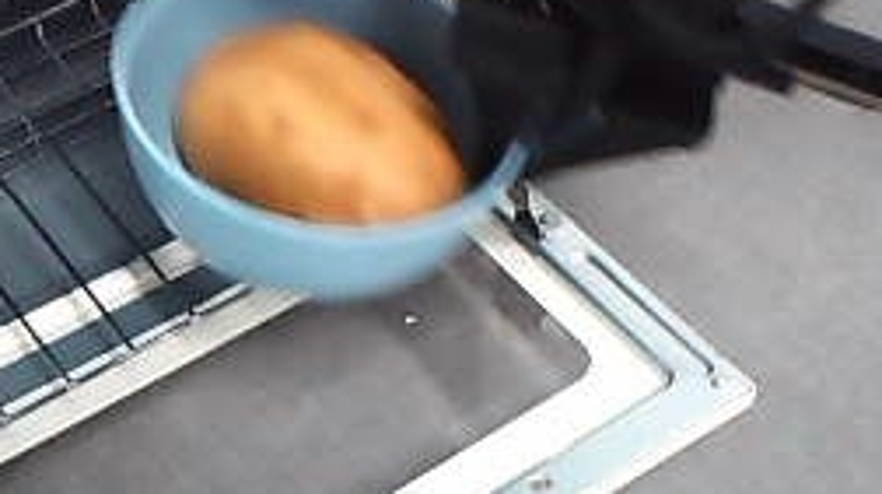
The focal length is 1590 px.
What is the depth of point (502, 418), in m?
0.591
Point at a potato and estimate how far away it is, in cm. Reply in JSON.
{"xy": [299, 117], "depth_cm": 46.8}
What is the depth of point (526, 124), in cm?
45.2
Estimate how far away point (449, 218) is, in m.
0.471
